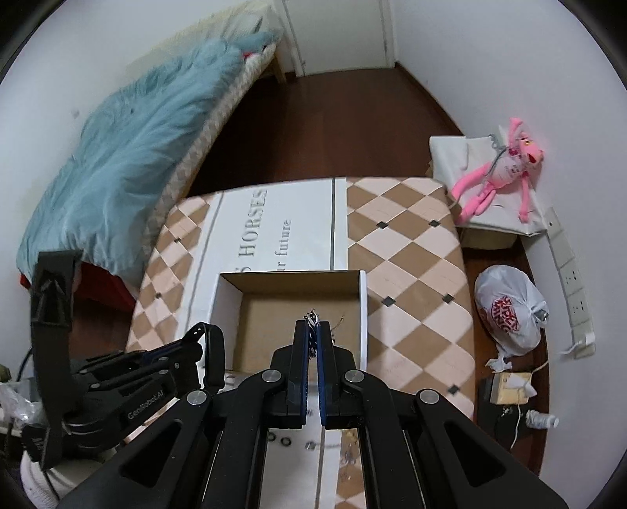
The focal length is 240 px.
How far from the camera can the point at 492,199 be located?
0.60m

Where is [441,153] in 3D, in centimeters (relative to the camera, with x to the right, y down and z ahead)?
(47.2, -41.3, 72.1)

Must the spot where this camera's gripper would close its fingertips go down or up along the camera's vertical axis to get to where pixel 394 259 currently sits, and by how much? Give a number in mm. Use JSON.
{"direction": "up", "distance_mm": 46}

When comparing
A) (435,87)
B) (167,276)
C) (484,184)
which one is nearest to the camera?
(167,276)

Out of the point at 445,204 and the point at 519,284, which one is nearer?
the point at 445,204

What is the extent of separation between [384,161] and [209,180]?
3.071ft

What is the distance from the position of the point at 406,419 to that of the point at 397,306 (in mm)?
247

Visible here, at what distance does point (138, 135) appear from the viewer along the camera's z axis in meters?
0.52

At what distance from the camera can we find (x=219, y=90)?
2.362 ft

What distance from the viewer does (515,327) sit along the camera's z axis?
0.45 m

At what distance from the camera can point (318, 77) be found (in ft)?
5.54

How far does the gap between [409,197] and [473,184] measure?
477 millimetres

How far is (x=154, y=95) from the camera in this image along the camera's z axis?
1.03 meters

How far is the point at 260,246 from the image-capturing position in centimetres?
38.0

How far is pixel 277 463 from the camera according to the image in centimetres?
23.0

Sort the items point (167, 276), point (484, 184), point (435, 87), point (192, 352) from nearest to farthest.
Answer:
point (192, 352), point (167, 276), point (484, 184), point (435, 87)

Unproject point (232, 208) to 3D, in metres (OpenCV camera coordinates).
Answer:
(-0.151, -0.110, 0.433)

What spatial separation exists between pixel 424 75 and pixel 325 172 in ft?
3.65

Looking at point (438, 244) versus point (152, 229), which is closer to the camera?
point (438, 244)

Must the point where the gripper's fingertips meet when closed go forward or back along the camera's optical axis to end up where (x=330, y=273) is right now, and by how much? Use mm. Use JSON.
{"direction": "forward", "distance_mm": 136}

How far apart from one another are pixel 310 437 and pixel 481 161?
95.5 cm

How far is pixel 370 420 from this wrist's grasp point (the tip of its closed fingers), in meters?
0.07

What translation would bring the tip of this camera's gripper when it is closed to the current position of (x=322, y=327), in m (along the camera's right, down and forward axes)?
(0.004, -0.007, -0.014)

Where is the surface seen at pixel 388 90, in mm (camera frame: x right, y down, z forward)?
(570, -1302, 1377)

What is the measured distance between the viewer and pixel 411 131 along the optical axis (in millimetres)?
1109

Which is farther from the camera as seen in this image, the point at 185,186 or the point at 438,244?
the point at 185,186

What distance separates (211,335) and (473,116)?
124.5 centimetres
